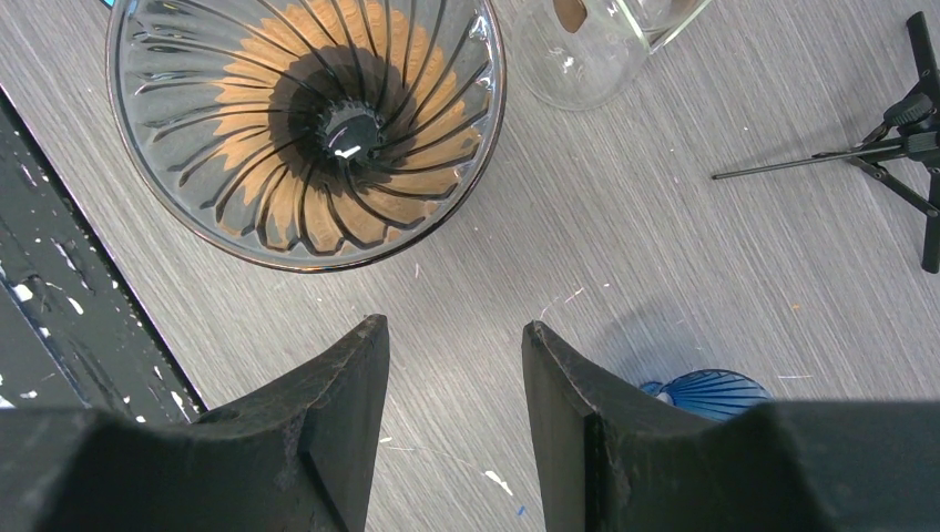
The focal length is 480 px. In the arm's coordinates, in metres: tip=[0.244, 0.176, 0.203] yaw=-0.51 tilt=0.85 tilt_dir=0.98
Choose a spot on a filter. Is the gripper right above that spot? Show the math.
Filter: at (308, 110)
Where the gripper would land: (434, 290)
Error right in the image: about -0.056 m
Error up in the image: about 0.083 m
Image right, in the arm's axes = (cos(yaw), sin(yaw)) = (cos(-0.51), sin(-0.51)) = (0.873, -0.488)
Image up, in the arm's axes = (-sin(yaw), cos(yaw)) = (0.488, 0.873)
Move = error right * image right + error up * image up = -0.056 * (0.873, -0.488) + 0.083 * (0.488, 0.873) = (-0.008, 0.100) m
Goal = tip + move = (0.244, 0.176) + (-0.008, 0.100) = (0.236, 0.276) m
Distance to move = sqrt((-0.008)^2 + 0.100^2) = 0.100 m
Lined up (within 0.02 m)? 0.100 >= 0.02, so no
